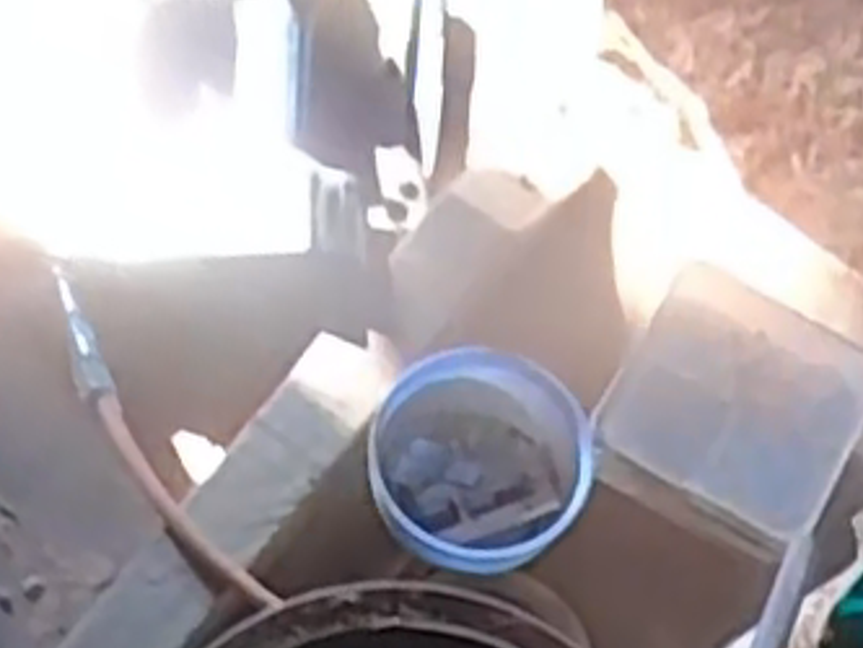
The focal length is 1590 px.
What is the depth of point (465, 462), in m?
0.674
